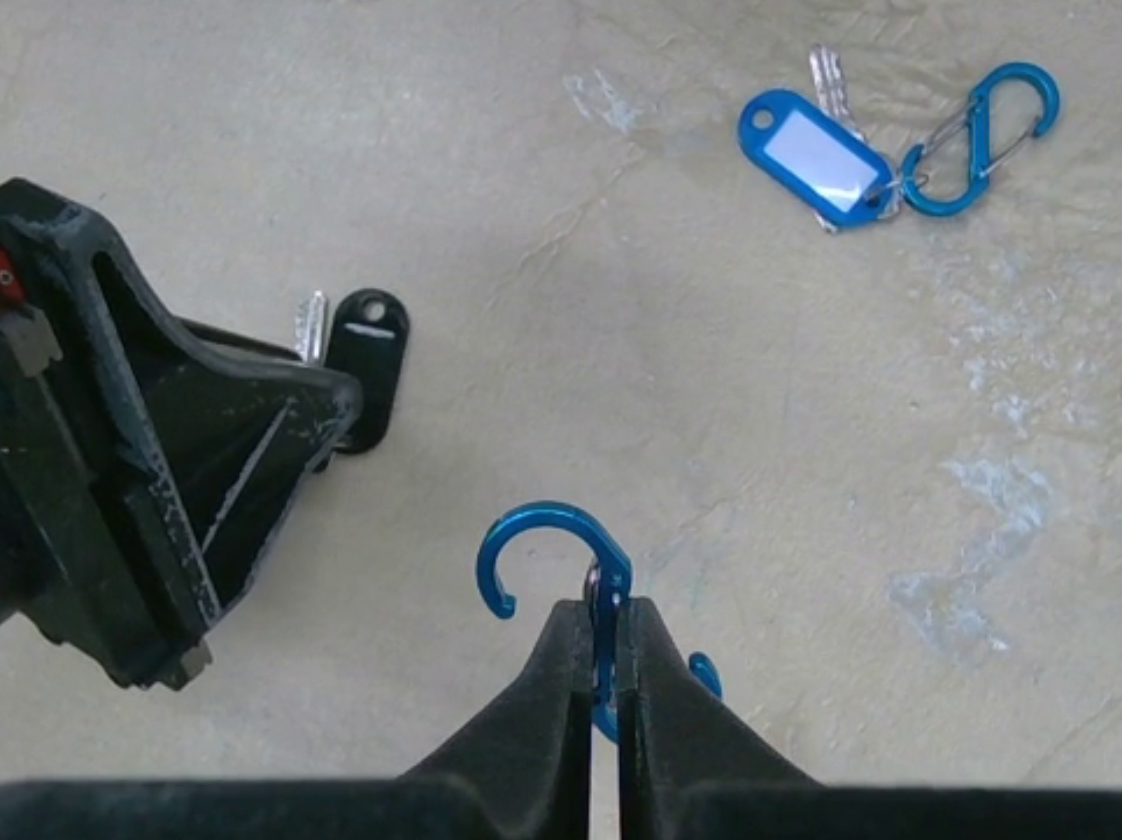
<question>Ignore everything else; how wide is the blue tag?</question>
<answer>approximately 0.9 in</answer>
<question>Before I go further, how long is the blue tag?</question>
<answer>approximately 1.9 in</answer>
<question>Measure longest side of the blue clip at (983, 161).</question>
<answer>approximately 2.1 in</answer>
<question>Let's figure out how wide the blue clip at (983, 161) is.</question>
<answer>approximately 0.7 in</answer>
